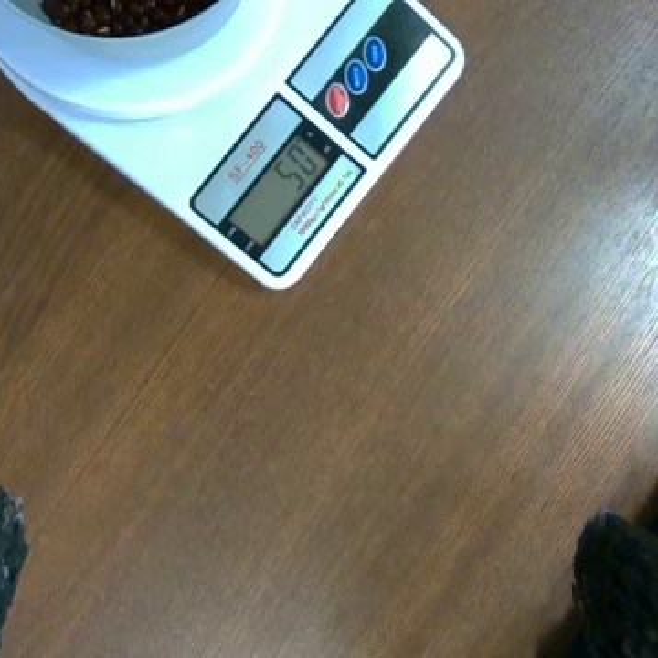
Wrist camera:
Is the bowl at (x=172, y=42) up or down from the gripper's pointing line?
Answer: For pointing at the bowl at (x=172, y=42), the required vertical shift in the tool frame is up.
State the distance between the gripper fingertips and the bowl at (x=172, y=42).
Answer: The bowl at (x=172, y=42) is located 205 millimetres from the end effector's fingertips.
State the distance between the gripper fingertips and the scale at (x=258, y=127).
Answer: The scale at (x=258, y=127) is located 224 millimetres from the end effector's fingertips.
